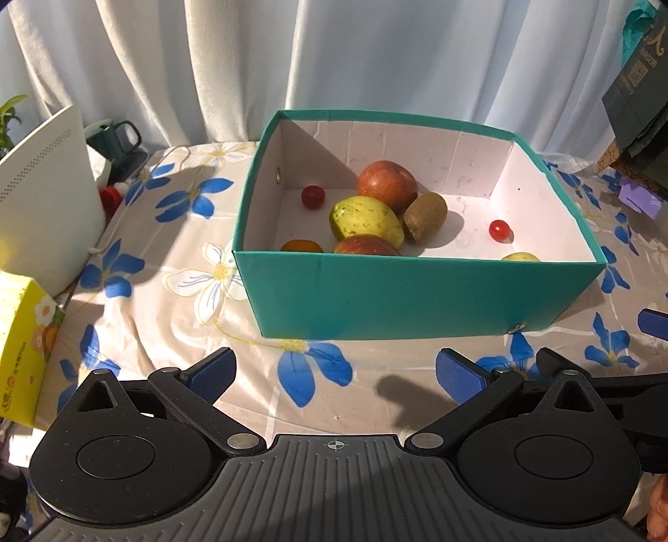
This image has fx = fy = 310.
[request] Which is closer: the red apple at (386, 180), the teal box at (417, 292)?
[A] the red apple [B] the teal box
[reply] [B]
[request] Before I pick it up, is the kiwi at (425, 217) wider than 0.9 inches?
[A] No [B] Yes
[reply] [B]
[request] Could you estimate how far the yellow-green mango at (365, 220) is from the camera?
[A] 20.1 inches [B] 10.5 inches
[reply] [B]
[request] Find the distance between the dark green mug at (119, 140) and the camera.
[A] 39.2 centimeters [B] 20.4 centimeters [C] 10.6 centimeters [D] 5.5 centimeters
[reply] [A]
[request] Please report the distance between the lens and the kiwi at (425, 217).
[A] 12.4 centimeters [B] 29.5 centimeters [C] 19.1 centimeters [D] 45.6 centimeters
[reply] [B]
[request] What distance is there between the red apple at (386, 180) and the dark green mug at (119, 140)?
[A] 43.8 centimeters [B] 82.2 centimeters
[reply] [A]
